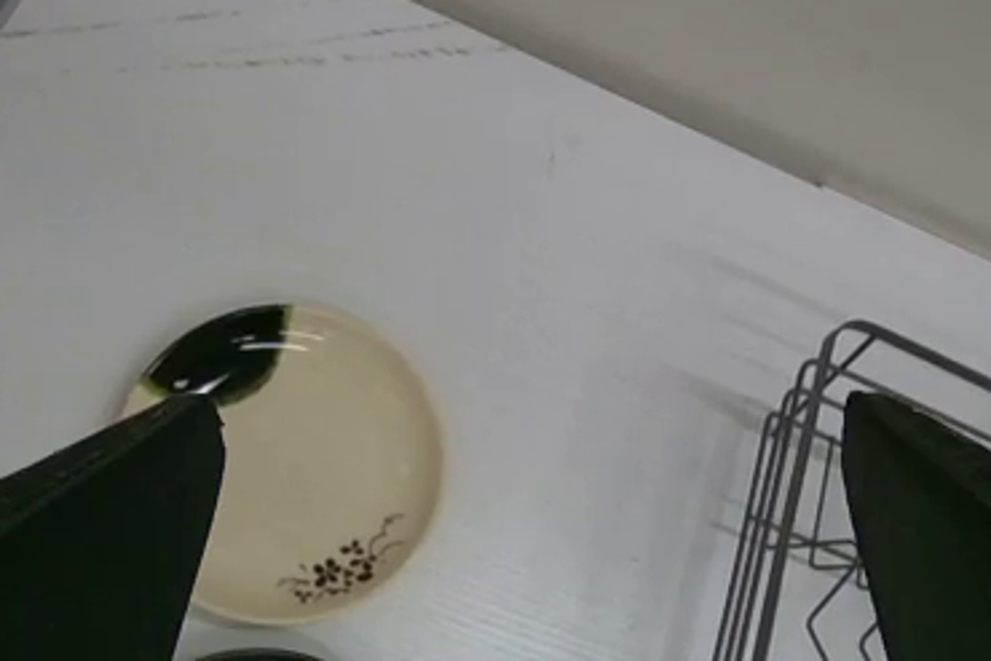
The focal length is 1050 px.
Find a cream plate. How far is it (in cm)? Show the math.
Position in the image: (333, 472)
Endpoints: (243, 311), (350, 602)
Size in the image = √((350 - 243)² + (602 - 311)²) = 310 px
Physical size ≈ 14.7 cm
Depth = focal length × physical size / size in the image = 1050 × 14.7 / 310 = 49.8 cm
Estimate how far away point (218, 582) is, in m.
0.467
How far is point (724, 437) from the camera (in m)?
0.590
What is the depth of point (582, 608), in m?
0.524
